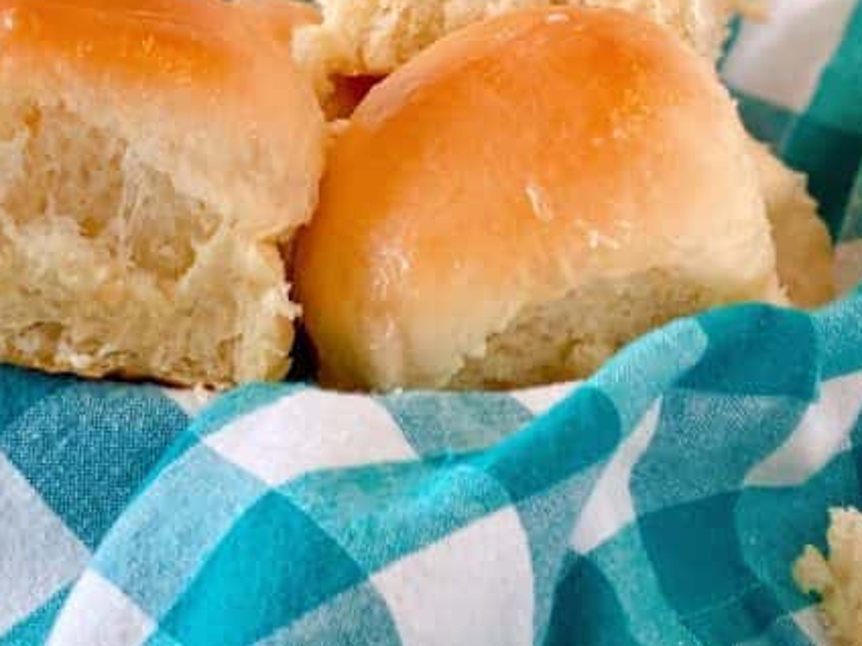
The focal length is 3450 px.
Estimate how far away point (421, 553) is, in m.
0.429
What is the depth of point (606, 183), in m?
0.463
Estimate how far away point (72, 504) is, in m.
0.453
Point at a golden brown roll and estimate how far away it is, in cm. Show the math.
Location: (527, 208)
Edge pixels: (299, 297), (739, 122)
Span in pixels = √((739 - 299)² + (297 - 122)²) = 474 px
Physical span ≈ 6.4 cm
Depth = focal length × physical span / span in pixels = 3450 × 6.4 / 474 = 46.6 cm
